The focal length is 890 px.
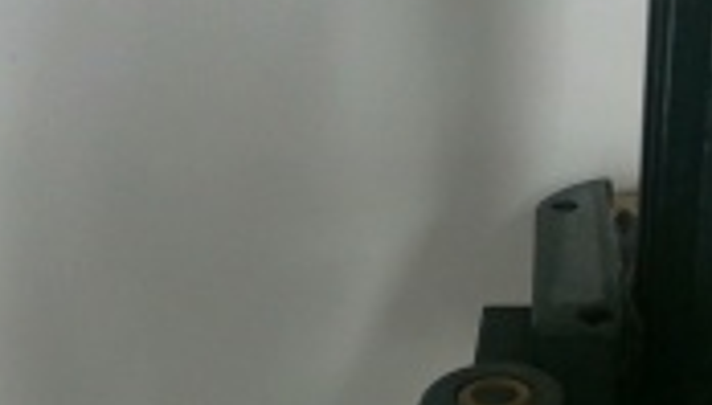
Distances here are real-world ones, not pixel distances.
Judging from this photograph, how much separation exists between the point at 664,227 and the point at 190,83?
0.387ft

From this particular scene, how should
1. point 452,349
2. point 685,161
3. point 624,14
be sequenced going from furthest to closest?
point 452,349
point 624,14
point 685,161

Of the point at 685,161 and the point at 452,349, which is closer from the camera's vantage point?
the point at 685,161

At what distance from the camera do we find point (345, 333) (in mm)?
181

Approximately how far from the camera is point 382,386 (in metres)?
0.182

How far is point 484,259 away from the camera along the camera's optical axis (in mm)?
171

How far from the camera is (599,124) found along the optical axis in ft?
0.524

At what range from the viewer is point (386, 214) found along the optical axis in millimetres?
174

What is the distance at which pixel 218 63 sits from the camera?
0.571 ft

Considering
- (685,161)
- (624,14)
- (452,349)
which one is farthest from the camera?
(452,349)

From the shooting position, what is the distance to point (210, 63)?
174 mm

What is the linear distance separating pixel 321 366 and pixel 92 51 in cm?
7.3

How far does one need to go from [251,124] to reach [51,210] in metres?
0.043

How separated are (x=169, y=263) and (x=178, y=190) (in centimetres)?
1.5

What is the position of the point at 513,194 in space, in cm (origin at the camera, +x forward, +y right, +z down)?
(16.7, 3.0, -0.2)

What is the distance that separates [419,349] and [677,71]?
4.53 inches

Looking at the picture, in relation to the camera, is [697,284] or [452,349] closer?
[697,284]

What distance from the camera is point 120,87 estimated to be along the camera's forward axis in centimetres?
17.9

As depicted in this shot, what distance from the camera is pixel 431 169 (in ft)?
0.556

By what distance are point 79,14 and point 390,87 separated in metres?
0.058

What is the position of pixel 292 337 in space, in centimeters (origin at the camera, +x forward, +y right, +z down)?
(18.4, -1.2, 2.7)

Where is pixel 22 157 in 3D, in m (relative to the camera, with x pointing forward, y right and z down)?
(0.186, -0.061, -0.008)

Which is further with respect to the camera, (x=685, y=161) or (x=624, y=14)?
(x=624, y=14)
